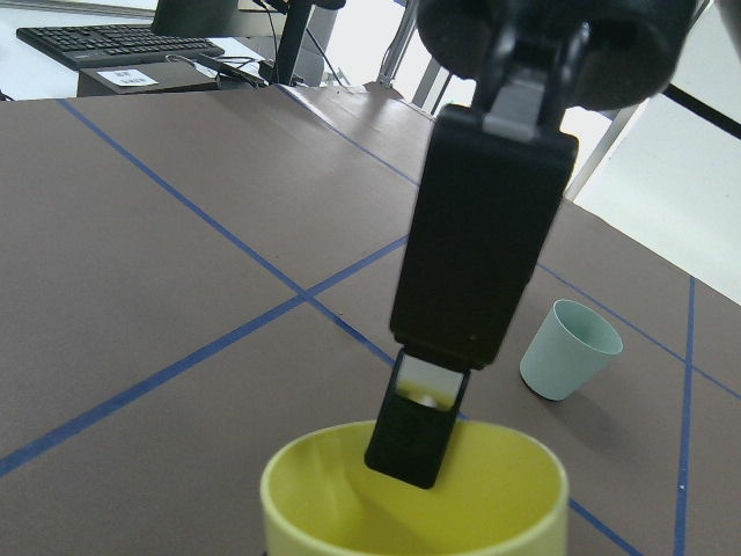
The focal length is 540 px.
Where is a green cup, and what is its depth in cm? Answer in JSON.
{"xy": [574, 342], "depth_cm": 50.6}
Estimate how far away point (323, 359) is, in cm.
47.2
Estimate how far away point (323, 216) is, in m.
0.671
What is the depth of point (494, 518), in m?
0.157
